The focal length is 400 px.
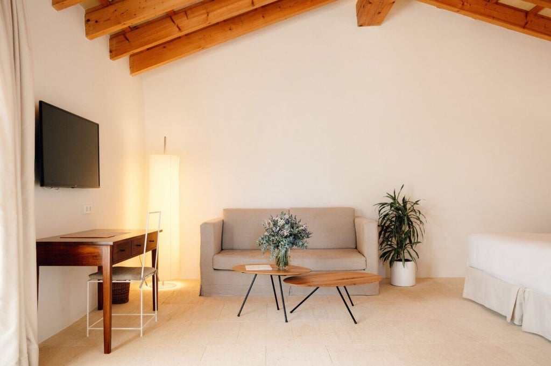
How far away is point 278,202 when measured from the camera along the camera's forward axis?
17.4 ft

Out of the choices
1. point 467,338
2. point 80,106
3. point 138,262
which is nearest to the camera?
point 467,338

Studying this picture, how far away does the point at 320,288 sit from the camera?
14.4 feet

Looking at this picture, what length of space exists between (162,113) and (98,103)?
1310mm

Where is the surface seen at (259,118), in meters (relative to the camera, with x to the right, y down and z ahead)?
(-0.22, -0.87, 5.37)

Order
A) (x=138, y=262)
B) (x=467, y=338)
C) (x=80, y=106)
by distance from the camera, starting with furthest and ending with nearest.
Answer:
(x=138, y=262) → (x=80, y=106) → (x=467, y=338)

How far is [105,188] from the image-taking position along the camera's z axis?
422 cm

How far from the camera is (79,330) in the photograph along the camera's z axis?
130 inches

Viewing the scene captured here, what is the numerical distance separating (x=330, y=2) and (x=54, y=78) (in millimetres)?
3641

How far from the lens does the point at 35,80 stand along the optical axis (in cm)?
306

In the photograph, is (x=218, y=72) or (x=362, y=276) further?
(x=218, y=72)

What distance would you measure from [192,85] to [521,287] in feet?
14.3

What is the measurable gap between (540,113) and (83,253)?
574 cm

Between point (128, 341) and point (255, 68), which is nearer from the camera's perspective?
point (128, 341)

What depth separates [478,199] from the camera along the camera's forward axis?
5.30 meters

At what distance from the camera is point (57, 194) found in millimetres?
3316

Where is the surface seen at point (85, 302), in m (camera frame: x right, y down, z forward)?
(-1.79, 1.13, 3.75)

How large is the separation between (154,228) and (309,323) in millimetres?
2263

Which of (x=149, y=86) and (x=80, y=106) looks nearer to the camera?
(x=80, y=106)

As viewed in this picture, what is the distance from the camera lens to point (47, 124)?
3025mm

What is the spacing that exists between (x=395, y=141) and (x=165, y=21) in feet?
10.6

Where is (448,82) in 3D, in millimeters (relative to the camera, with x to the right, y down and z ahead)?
(2341, -1362, 5383)

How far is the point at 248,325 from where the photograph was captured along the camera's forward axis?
339cm
